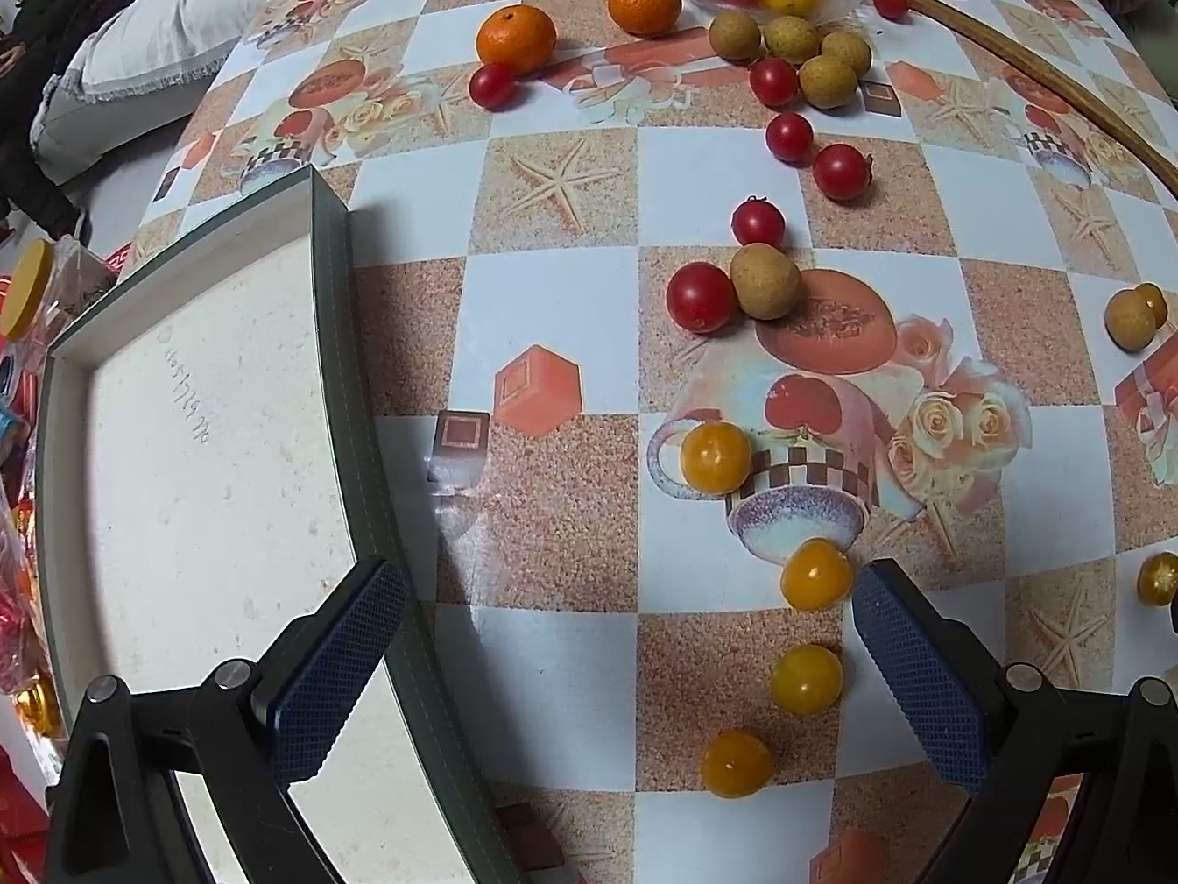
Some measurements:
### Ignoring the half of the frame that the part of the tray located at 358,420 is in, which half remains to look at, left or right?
right

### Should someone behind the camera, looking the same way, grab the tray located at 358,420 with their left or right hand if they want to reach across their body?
right

